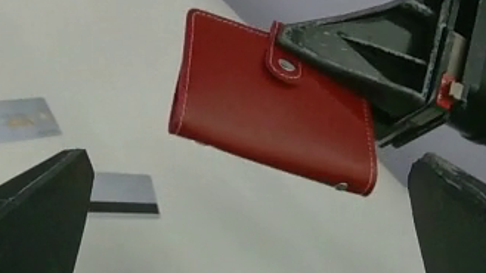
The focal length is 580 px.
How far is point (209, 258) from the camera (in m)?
0.540
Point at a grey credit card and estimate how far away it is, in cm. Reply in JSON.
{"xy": [0, 121], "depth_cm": 55.0}
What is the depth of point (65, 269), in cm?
13.2
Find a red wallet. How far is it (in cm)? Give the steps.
Pixel: (250, 101)
Edges: (182, 65), (373, 127)
Size in pixels = sqrt((373 - 182)^2 + (127 - 65)^2) = 201 px
Actual size: about 10.2 cm
Distance = focal length * actual size / size in pixels = 580 * 10.2 / 201 = 29.4 cm
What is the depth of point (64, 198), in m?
0.131
